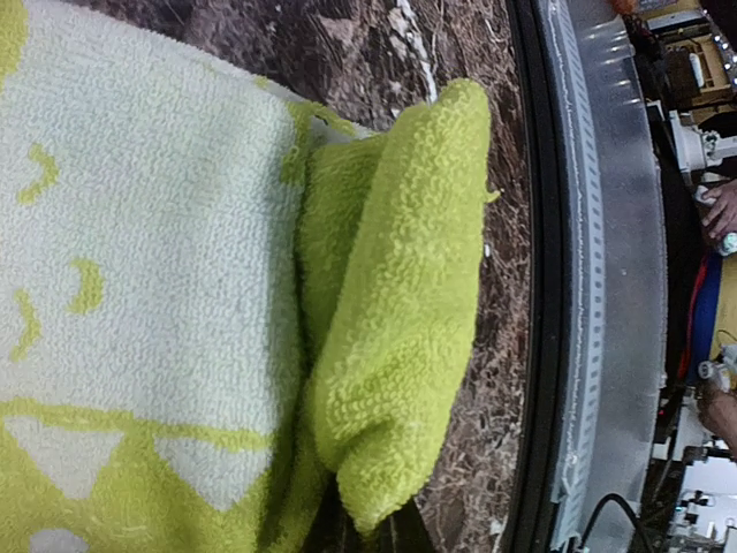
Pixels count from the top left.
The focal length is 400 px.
Distance from camera to the spot at (215, 395): does it exceed 3.6 cm? True or false?
True

Distance from camera to the spot at (635, 251): does it exceed 18 cm? True or false?
True

Distance from camera to the spot at (127, 101): does it exceed 3 cm? True or false?
True

Distance from camera to the spot at (374, 252): does it exceed 8.5 cm? True or false?
False

